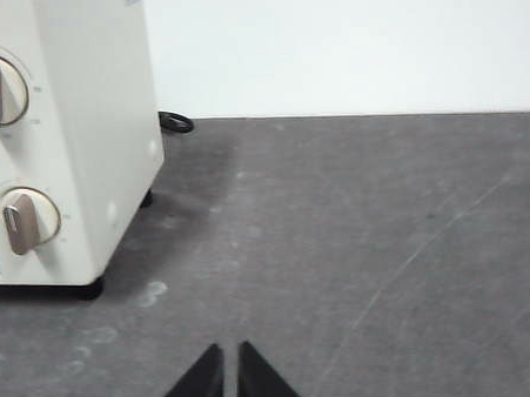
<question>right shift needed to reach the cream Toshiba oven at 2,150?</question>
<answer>no</answer>
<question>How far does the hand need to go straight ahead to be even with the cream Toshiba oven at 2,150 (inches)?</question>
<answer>~7.4 in</answer>
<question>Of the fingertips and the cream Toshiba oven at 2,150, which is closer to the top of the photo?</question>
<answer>the cream Toshiba oven at 2,150</answer>
